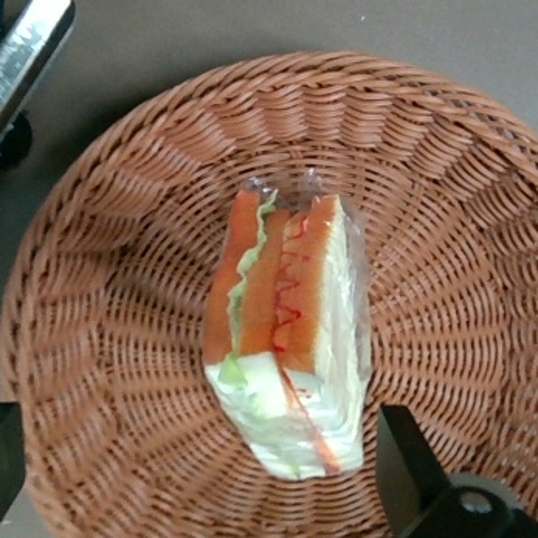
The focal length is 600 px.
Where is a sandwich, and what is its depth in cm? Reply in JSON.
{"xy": [284, 371], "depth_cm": 19.8}
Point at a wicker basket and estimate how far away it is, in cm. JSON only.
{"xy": [498, 293], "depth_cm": 31.4}
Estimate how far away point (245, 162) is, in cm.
30.6
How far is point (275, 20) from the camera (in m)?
0.31
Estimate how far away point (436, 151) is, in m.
0.29
